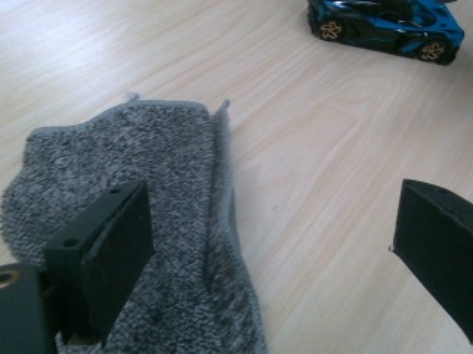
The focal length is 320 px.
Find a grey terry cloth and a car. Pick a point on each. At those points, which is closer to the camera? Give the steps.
Grey terry cloth: pixel (155, 140), depth ~ 16.3 cm
Car: pixel (411, 28), depth ~ 27.0 cm
Comparison: 16.3 < 27.0
Closer to the camera: grey terry cloth
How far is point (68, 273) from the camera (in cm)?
6.3
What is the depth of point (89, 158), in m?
0.16
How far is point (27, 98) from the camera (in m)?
0.22
